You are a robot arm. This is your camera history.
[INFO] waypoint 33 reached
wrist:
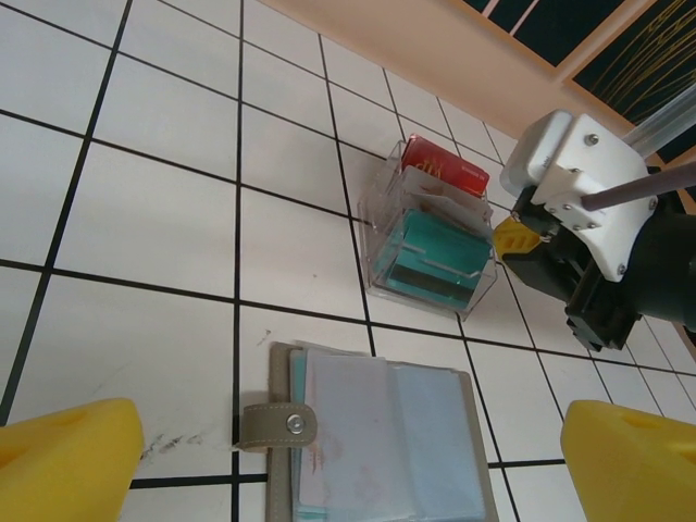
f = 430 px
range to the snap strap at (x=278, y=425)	22 cm.
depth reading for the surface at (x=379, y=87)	54 cm.
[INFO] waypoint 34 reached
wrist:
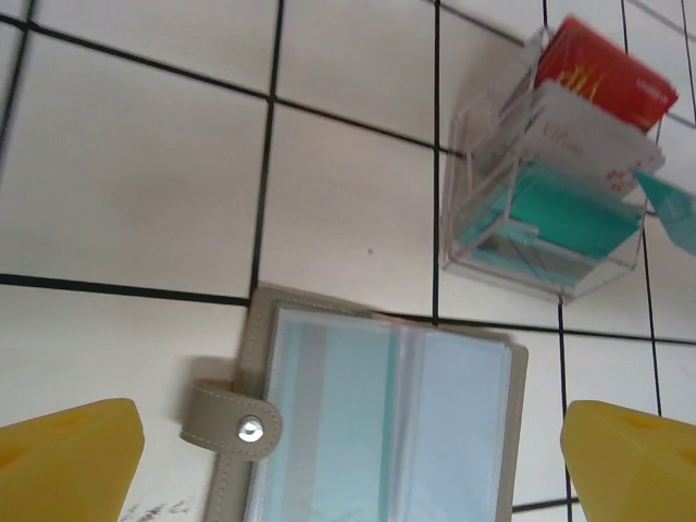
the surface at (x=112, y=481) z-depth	8 cm.
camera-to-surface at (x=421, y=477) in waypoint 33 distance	26 cm.
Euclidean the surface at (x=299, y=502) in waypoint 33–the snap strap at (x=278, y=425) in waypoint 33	4 cm.
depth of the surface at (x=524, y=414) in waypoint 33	36 cm.
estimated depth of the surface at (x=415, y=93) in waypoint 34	25 cm.
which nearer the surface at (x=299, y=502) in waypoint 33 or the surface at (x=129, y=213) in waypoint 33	The surface at (x=299, y=502) in waypoint 33.
